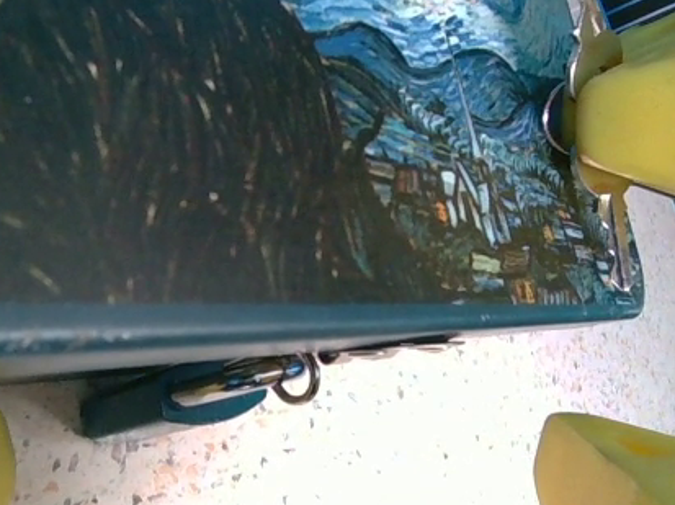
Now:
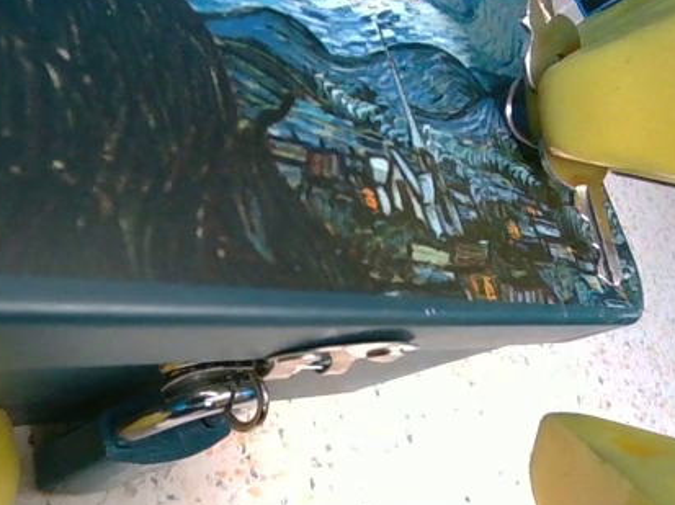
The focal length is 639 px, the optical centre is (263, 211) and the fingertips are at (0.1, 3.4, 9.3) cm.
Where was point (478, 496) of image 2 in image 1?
[456, 454]
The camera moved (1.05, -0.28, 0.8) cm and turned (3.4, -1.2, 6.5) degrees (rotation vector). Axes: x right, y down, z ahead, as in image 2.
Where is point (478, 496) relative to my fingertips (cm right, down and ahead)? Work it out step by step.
Same point in image 1: (456, 454)
Lens distortion: small
Corrected for the turn = (456, 454) rotated by (-3.4, 1.2, -6.5) degrees = (505, 475)
Shift in x = 505 - 478 = 27 px
Pixels from centre = 505 - 263 = 242 px
Depth = (focal length * move right - pixels from centre * move ahead) / shift = (639 * 1.05 - 242 * 0.8) / 27 = (670.95 - 193.6) / 27 = 477.35 / 27 = 17.7 cm
Right of the camera = (x - centre x) * depth / focal length = (478 - 263) * 17.7 / 639 = 6.0 cm
Down from the camera = (y - centre y) * depth / focal length = (496 - 211) * 17.7 / 639 = 7.9 cm
From the fingertips = (right, down, depth) - fingertips = (6.0, 7.9, 17.7) - (0.1, 3.4, 9.3) = (5.9, 4.5, 8.4) cm
Would the fingertips close on that exact spot? no
